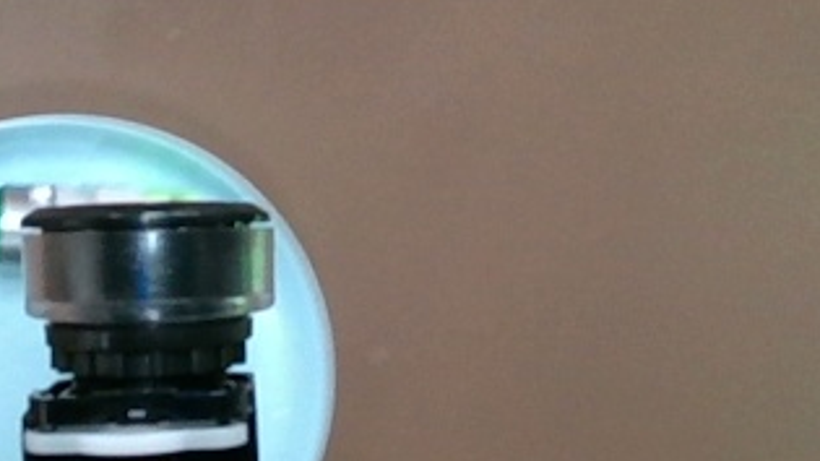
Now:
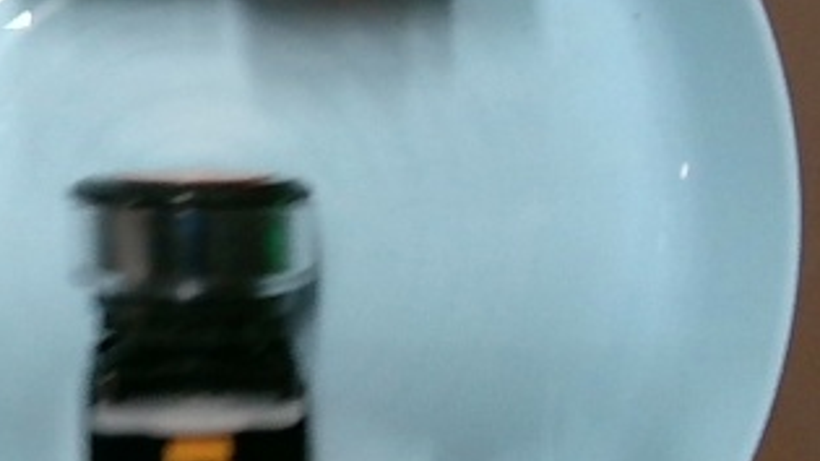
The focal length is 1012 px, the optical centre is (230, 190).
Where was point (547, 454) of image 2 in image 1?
out of view
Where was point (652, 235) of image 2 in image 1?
[266, 399]
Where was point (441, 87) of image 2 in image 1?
hidden
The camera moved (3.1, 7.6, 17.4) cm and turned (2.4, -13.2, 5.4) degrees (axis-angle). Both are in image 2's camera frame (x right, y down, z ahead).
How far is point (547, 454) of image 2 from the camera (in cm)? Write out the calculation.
In image 1: out of view, so can't triangulate
Estimated depth ≈ 16.7 cm
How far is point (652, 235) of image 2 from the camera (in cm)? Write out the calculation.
In image 1: (266, 399)
Lens distortion: small
With the camera's turn undone = (266, 399) rotated by (-2.4, 13.2, -5.4) degrees = (530, 437)
Disparity in y = 437 − 235 = 202 px
Pixels from centre = 437 − 190 = 247 px
Depth = (focal length × move down − pixels from centre × move ahead) ÷ disparity = (1012 × 7.6 − 247 × 17.4) ÷ 202 = (7691.2 − 4297.8) ÷ 202 = 3393.4 ÷ 202 = 16.8 cm
